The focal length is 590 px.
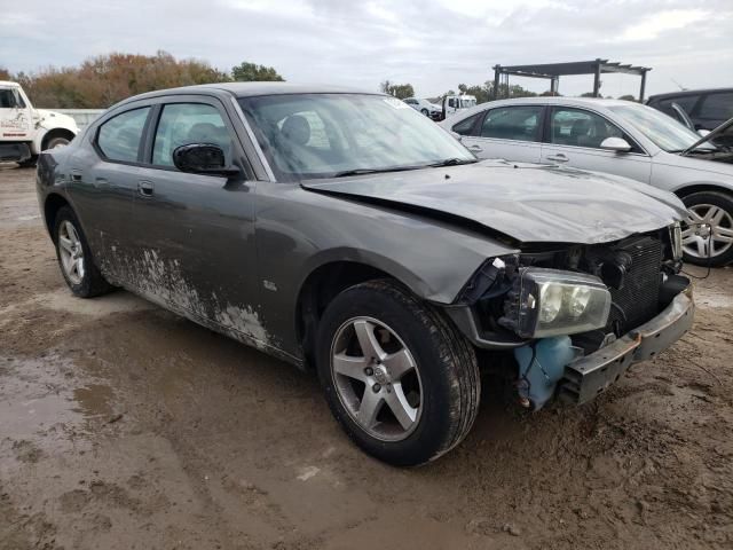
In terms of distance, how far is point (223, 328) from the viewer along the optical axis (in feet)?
11.1

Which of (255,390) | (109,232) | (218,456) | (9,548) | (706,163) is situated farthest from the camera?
(706,163)

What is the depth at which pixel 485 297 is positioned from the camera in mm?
2168

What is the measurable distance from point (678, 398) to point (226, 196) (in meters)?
2.64

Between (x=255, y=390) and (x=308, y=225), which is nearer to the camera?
(x=308, y=225)

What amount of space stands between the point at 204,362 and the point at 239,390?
0.50 m

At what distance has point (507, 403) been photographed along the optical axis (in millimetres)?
3105

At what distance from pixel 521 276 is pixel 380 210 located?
0.68 meters

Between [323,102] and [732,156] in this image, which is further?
[732,156]

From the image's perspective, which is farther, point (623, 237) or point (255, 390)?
point (255, 390)

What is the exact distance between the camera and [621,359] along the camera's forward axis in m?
2.37

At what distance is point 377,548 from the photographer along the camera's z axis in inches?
85.4

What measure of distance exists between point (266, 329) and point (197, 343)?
3.97 ft

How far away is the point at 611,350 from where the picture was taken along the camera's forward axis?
2.39 m

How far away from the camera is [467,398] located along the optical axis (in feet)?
7.51

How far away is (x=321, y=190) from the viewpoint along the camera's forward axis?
2793 mm

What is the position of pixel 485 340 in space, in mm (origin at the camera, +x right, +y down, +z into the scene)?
(435, 241, 2158)

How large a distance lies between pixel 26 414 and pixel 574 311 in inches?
113

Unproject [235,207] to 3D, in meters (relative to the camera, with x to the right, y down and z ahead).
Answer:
(-0.67, -0.34, 3.02)

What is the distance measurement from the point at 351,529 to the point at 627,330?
1.53 metres

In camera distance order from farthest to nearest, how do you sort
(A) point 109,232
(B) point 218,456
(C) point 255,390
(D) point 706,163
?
(D) point 706,163 > (A) point 109,232 > (C) point 255,390 > (B) point 218,456

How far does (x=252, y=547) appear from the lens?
7.16 ft

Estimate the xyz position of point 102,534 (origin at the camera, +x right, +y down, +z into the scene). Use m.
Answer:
(-1.01, 0.99, 2.26)
